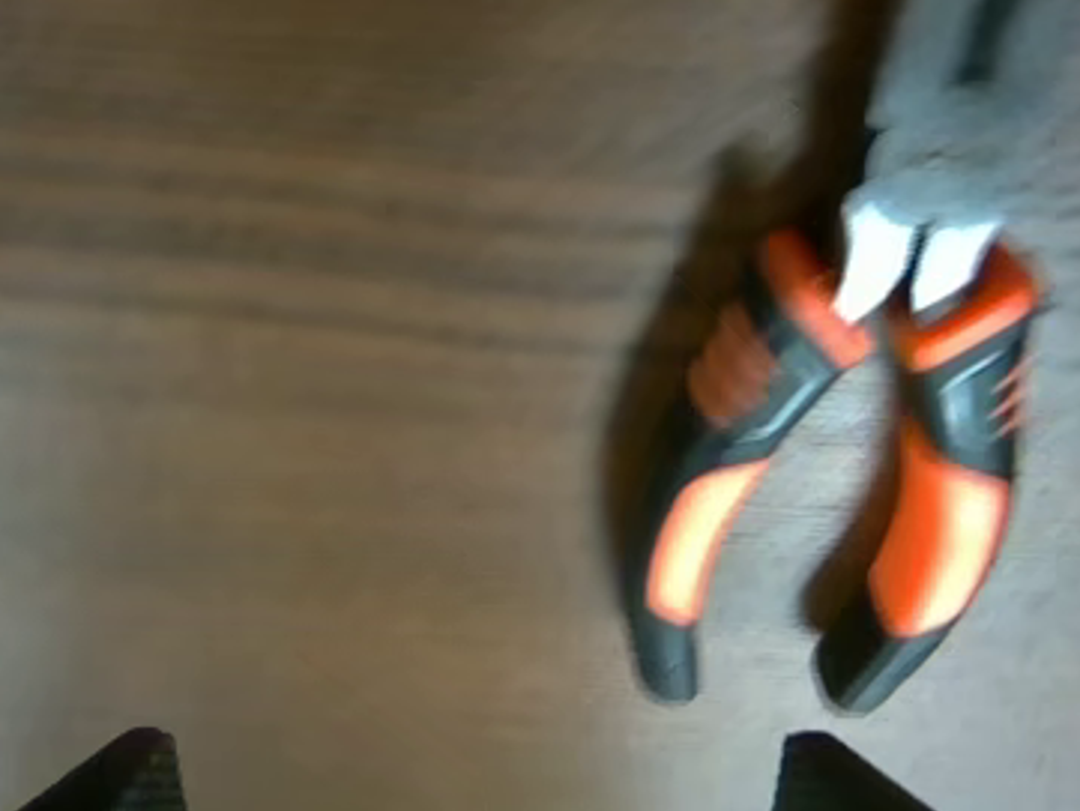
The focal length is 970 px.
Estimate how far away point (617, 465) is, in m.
0.161
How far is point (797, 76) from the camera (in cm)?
11.9
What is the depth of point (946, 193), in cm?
11.2
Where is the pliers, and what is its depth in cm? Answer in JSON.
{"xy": [931, 273], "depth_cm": 11.8}
